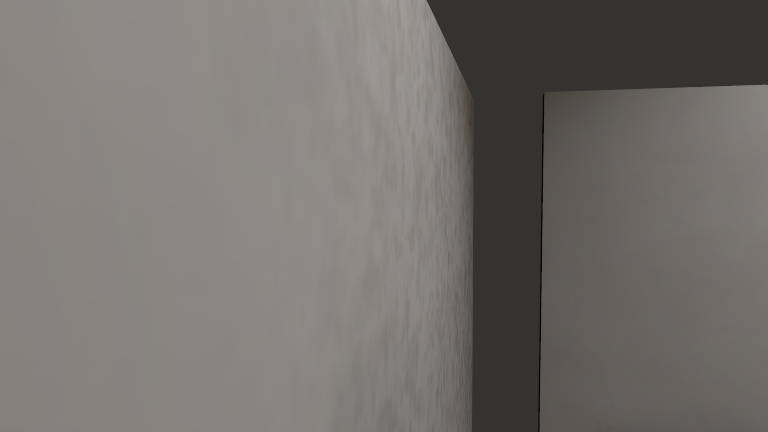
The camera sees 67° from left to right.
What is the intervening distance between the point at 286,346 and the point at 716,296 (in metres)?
1.981

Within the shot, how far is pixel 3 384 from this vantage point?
0.154 m

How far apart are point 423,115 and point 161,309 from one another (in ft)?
2.381

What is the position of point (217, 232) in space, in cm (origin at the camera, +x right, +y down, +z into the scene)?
(-7.7, 0.8, 26.7)

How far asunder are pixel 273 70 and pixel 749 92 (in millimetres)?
2008

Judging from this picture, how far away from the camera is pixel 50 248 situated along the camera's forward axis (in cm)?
17.0

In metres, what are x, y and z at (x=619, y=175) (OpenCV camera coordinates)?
(0.801, -0.138, 1.975)

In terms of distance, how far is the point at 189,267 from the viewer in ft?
0.801

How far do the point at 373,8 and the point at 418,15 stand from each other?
30.0cm

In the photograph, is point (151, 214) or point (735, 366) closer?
point (151, 214)

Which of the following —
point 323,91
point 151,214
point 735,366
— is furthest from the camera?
point 735,366

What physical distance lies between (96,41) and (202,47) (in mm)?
68

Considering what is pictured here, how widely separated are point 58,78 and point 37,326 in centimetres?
7.3

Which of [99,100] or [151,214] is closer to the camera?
[99,100]

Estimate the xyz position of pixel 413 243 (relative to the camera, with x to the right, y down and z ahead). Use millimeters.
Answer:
(42, 39, 824)

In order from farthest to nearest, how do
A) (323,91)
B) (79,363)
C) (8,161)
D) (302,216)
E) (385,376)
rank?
1. (385,376)
2. (323,91)
3. (302,216)
4. (79,363)
5. (8,161)

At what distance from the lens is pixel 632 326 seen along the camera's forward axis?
6.569 ft

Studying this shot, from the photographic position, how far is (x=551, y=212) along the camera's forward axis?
2031 mm

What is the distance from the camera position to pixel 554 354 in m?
2.064

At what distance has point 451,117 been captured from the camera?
1352 mm

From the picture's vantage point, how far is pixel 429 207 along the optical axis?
3.242ft

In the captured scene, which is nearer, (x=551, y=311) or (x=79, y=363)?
(x=79, y=363)

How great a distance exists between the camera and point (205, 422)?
25.8 cm
